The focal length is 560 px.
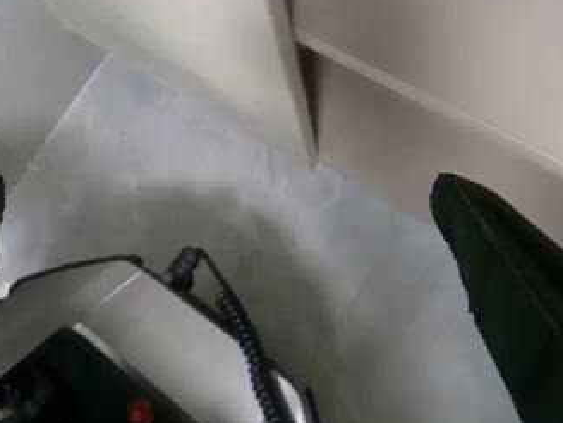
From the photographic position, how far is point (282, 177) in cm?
85.5

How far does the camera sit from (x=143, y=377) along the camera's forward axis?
699 mm

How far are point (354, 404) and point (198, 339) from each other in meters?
0.246

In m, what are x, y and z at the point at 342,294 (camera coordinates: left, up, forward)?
(-0.081, -0.117, 0.816)

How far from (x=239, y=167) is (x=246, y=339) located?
0.282 m

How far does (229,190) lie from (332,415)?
355mm

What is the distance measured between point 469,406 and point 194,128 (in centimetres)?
55.0

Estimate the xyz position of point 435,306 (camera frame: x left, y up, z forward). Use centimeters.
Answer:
(-19.5, -12.5, 78.1)

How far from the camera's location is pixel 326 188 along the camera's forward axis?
0.840 metres

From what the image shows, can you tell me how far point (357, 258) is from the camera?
81.7cm

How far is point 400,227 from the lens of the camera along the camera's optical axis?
81.1 cm

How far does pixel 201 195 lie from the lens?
0.874 meters

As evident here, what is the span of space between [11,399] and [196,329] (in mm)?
264

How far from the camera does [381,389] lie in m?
0.794

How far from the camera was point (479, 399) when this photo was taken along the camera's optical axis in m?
0.766

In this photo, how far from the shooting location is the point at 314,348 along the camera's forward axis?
0.818 metres

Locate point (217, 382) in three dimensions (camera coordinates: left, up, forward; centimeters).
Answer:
(8.2, -21.4, 69.9)

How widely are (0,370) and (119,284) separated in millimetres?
191
